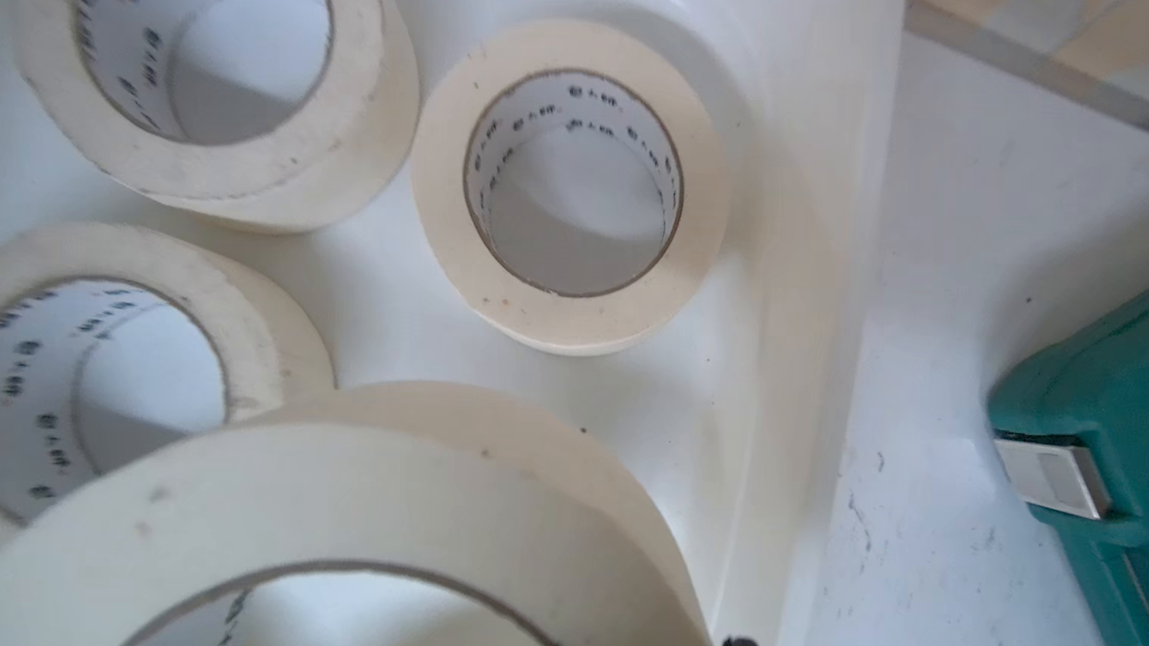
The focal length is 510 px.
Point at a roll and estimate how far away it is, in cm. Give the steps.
Position in the image: (559, 73)
Edge pixels: (472, 51), (669, 318)
Span in the image = sqrt((669 - 472)^2 + (318 - 51)^2) = 332 px
Actual span: about 12.1 cm
Depth = focal length * actual span / span in the image = 510 * 12.1 / 332 = 18.6 cm
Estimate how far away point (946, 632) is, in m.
0.25
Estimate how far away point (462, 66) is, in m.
0.19
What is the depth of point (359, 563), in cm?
6.6
